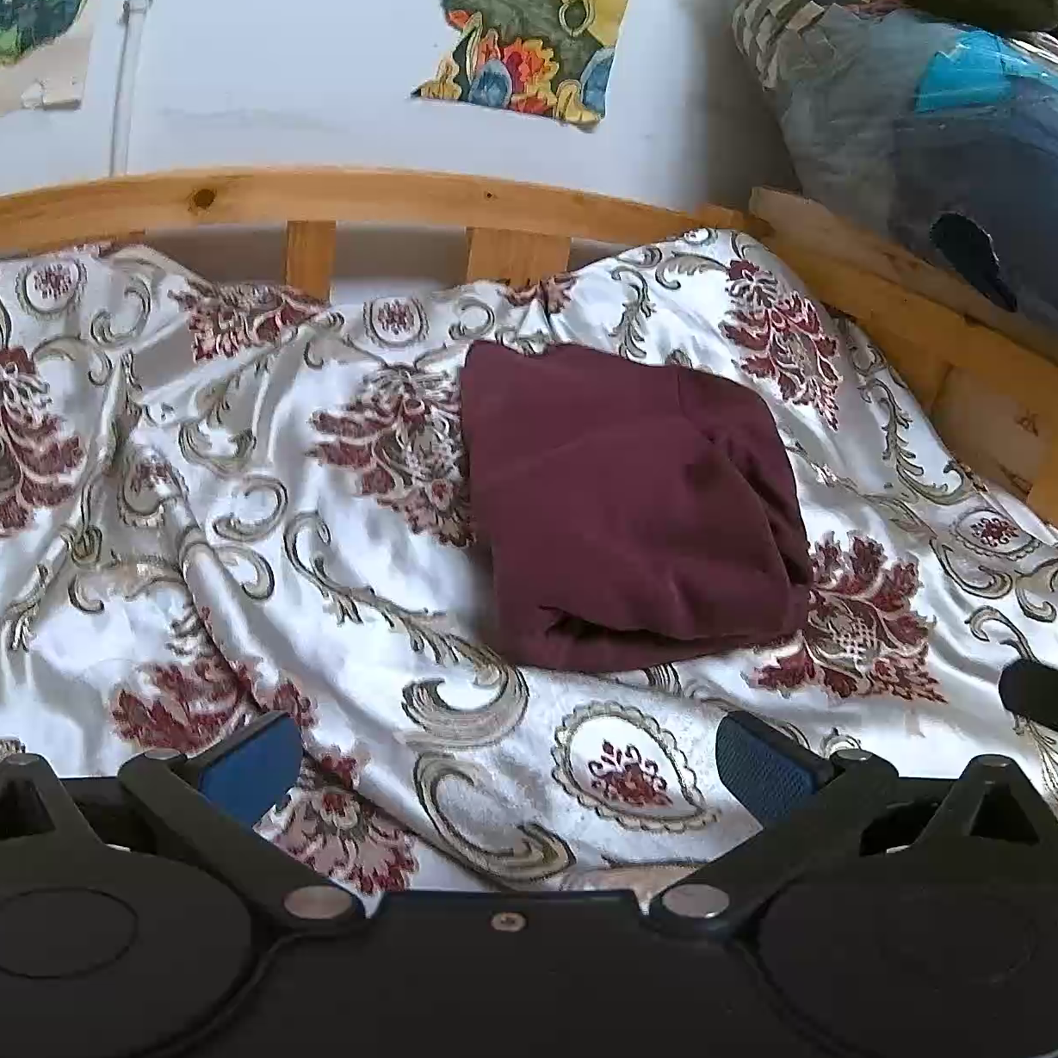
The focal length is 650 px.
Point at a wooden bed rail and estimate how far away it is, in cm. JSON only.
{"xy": [330, 197], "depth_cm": 52.8}
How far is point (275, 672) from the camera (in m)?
0.270
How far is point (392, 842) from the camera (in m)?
0.228
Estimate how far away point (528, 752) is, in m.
0.274
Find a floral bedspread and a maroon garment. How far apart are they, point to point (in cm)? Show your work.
Floral bedspread: at (71, 503), depth ~ 32.8 cm
Maroon garment: at (631, 503), depth ~ 35.0 cm
Offset across the image ~ 33.4 cm
Depth offset = 35.0 - 32.8 = 2.2 cm
Total distance = sqrt(offset across the image**2 + depth offset**2) = sqrt(33.4**2 + 2.2**2) = 33.5 cm
